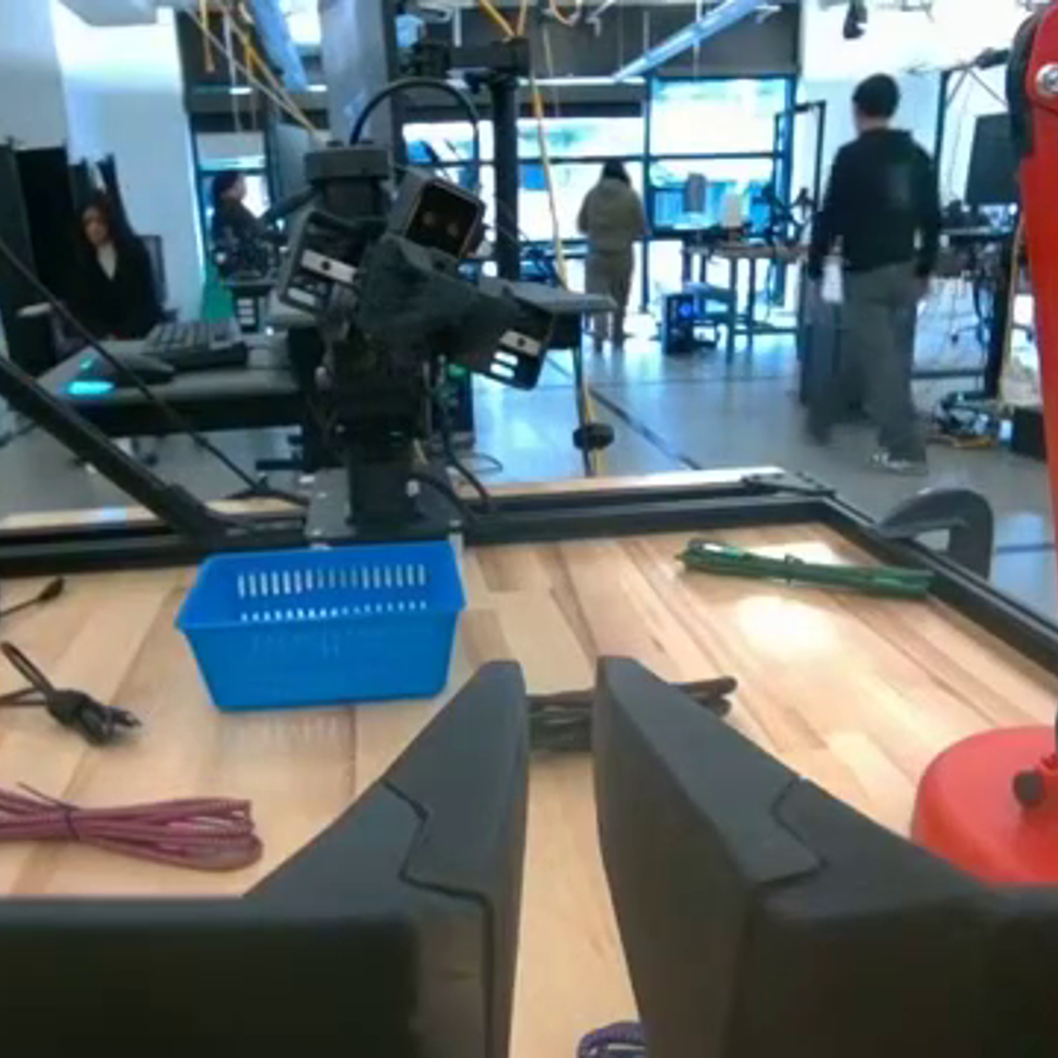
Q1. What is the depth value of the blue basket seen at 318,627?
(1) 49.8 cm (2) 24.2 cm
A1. 1

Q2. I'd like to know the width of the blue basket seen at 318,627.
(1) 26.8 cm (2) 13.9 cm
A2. 2

